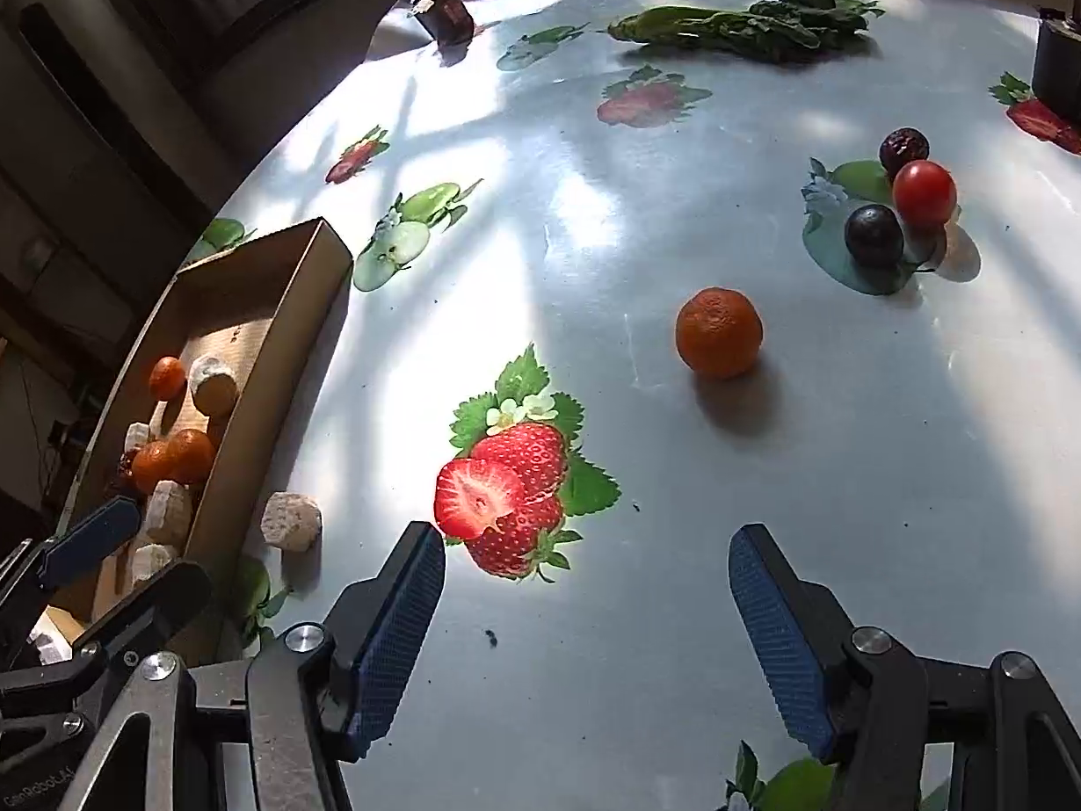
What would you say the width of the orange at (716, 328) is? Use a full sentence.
The width of the orange at (716, 328) is 3.0cm.
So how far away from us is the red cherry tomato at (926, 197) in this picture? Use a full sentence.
The distance between the camera and the red cherry tomato at (926, 197) comes out to 17.8cm.
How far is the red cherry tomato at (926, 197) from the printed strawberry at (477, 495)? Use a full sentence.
The direct distance between the red cherry tomato at (926, 197) and the printed strawberry at (477, 495) works out to 21.7cm.
